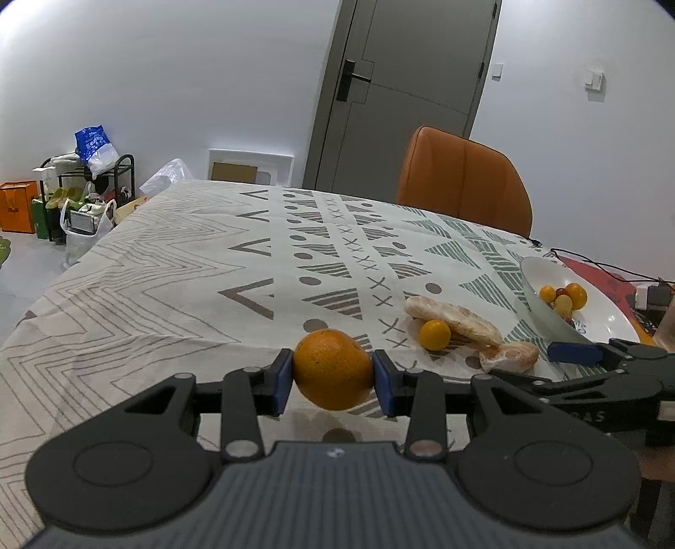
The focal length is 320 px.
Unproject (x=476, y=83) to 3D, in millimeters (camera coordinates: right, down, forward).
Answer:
(810, -1134, 1401)

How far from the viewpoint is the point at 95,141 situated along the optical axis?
118.0 cm

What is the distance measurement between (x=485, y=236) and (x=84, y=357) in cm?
57.4

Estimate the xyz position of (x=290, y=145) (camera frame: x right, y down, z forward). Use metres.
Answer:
(-0.234, -0.712, 1.527)

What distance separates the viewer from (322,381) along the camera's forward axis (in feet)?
0.419

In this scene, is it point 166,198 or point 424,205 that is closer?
point 166,198

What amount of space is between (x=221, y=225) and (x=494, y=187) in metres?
0.784

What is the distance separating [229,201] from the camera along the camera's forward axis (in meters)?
0.399

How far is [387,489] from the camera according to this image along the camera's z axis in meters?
0.047

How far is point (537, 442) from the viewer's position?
0.173ft

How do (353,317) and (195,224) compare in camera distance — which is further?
(195,224)

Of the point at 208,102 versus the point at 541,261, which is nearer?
the point at 541,261

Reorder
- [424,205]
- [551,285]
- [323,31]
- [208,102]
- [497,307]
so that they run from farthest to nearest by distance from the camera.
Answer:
[208,102] > [323,31] > [424,205] > [551,285] > [497,307]

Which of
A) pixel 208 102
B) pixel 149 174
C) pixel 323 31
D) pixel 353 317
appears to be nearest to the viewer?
pixel 353 317

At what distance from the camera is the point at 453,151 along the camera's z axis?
75.3 cm

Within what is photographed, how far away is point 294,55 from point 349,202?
1.290 m

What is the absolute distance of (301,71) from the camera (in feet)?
4.312

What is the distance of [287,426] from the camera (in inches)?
6.18

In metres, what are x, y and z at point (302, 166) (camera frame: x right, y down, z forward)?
(-0.173, -0.613, 1.593)

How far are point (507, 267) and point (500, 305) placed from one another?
12.1 cm

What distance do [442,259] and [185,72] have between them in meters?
1.612

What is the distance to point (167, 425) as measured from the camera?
0.061m

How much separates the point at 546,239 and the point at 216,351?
1.273 meters
